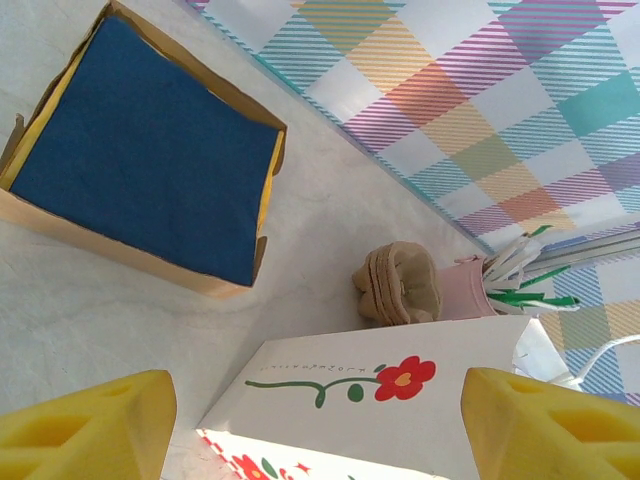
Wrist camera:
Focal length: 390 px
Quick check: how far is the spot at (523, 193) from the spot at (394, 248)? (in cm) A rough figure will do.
41 cm
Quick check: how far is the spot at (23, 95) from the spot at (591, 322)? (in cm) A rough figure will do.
100 cm
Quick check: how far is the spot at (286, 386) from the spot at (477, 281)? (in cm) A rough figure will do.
36 cm
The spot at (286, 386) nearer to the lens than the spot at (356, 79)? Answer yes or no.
yes
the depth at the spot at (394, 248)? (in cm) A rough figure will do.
49 cm
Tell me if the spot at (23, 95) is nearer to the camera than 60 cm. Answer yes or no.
yes
